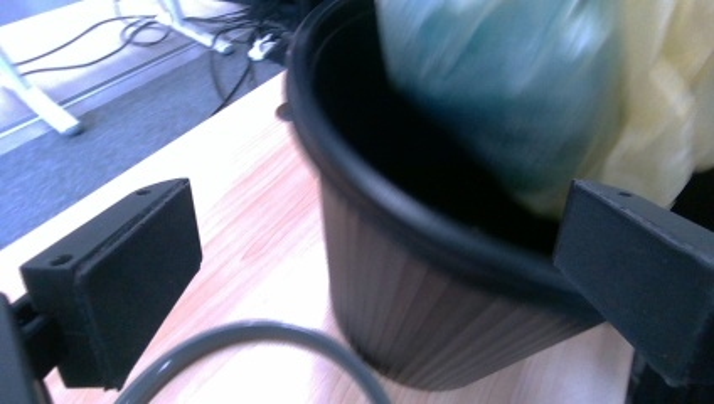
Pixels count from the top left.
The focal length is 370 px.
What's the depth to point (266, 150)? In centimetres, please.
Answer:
51.1 centimetres.
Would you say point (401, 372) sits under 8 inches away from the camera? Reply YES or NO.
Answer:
NO.
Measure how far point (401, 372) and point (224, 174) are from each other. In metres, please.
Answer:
0.329 metres.
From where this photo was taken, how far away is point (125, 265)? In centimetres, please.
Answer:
6.6 centimetres.
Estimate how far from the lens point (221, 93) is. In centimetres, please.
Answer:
159.1 centimetres.
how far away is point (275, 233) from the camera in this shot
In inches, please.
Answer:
16.9 inches.
